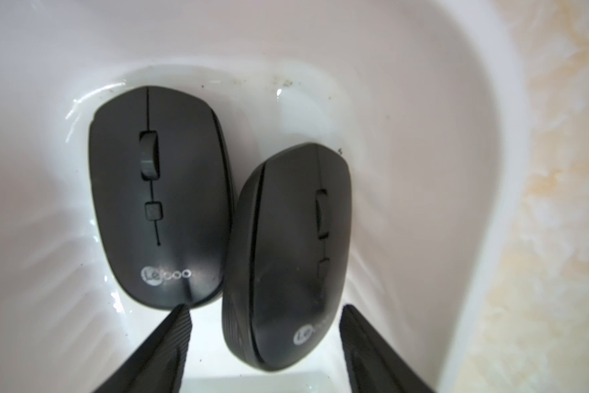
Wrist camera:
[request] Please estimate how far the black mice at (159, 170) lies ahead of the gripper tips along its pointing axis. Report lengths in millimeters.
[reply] 15 mm
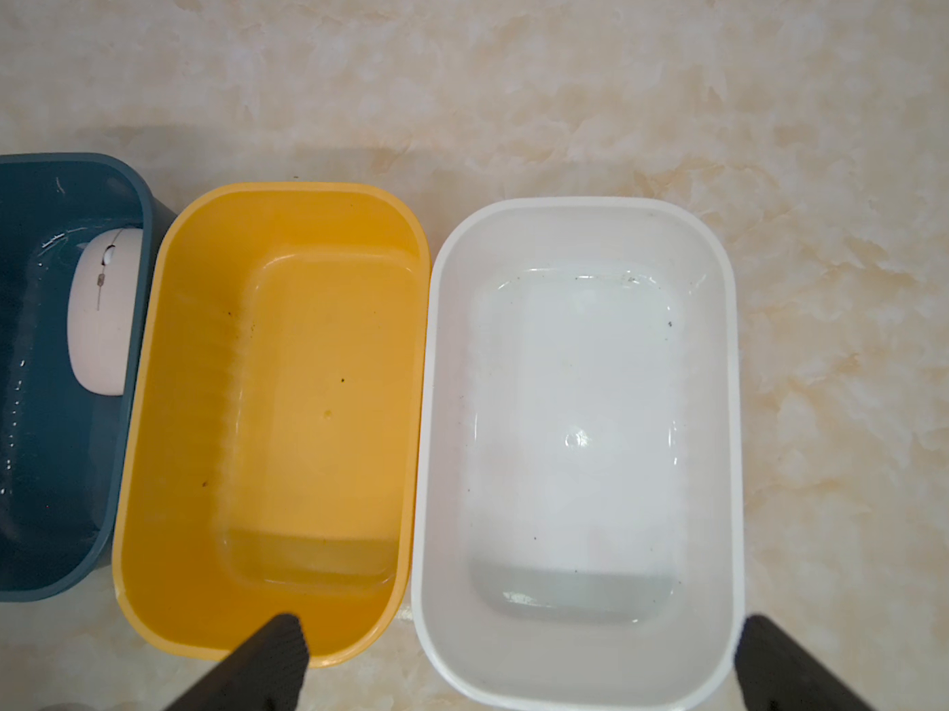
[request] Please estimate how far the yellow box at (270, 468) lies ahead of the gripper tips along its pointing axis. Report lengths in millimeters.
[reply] 189 mm
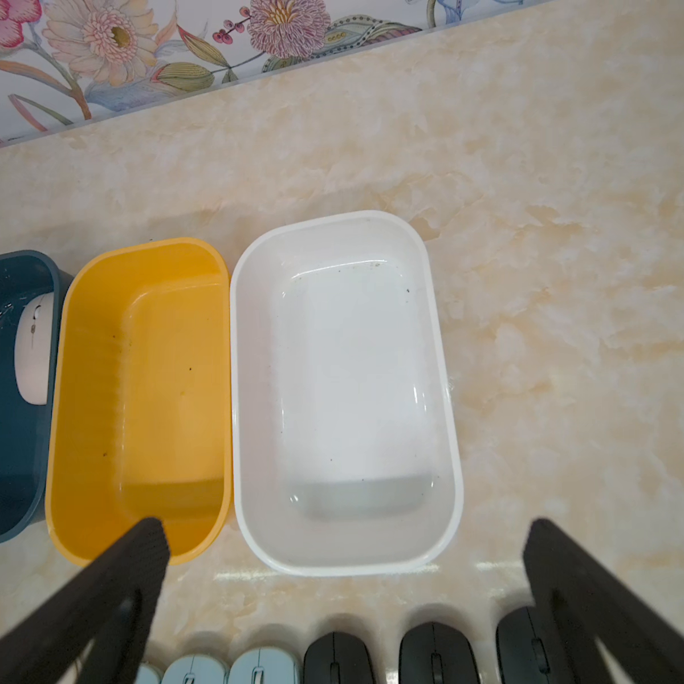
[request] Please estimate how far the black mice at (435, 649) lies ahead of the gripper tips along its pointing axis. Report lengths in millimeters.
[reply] 88 mm
